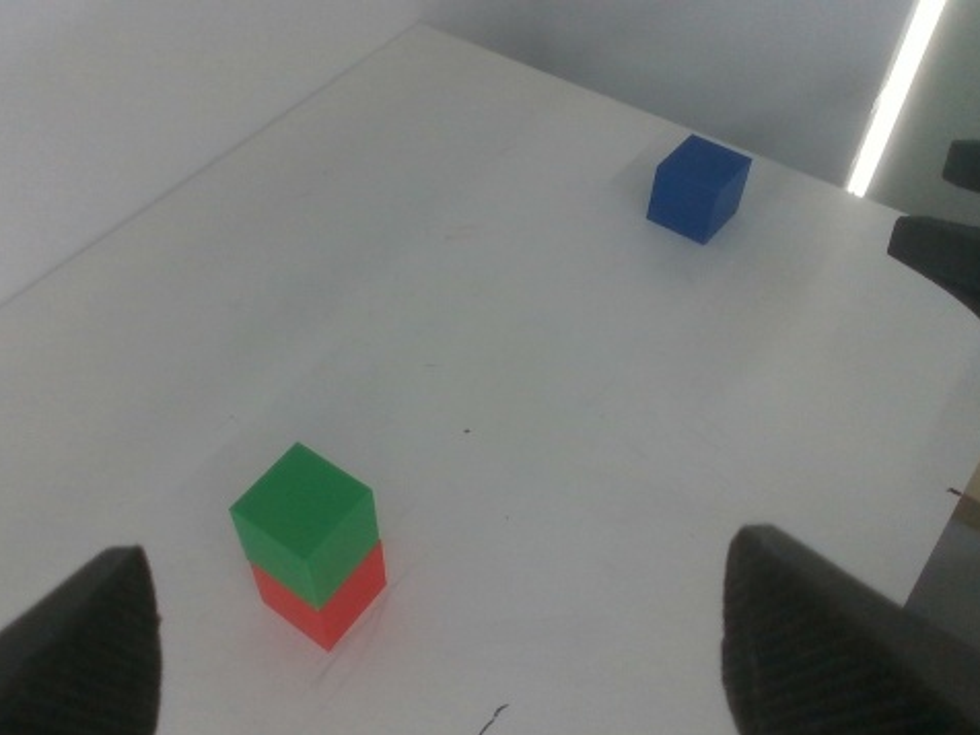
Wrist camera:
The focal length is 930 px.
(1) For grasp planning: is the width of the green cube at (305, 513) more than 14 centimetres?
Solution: no
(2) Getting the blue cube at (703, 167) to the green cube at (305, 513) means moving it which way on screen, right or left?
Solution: left
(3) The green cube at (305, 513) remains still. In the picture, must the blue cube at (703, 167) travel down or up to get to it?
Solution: down
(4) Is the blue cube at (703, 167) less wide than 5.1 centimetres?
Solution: no
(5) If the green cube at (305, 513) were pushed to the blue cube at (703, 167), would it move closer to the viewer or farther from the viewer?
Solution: farther
